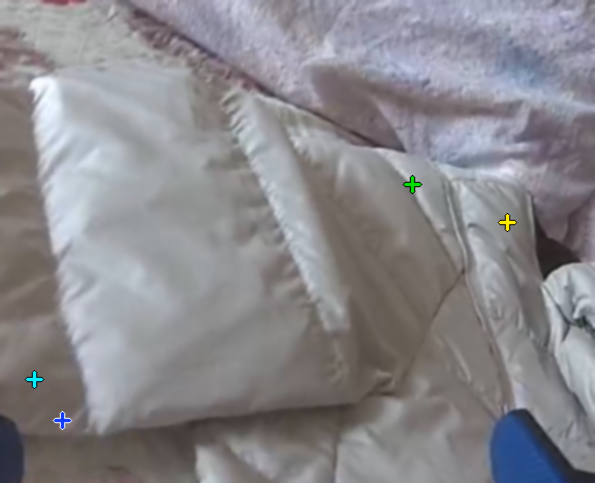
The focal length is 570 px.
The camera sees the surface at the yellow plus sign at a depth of 16.6 inches.
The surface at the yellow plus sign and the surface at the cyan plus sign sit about 14.4 inches from each other.
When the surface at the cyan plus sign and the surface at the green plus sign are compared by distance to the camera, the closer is the surface at the cyan plus sign.
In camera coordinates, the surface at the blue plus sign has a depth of 6.3 inches.
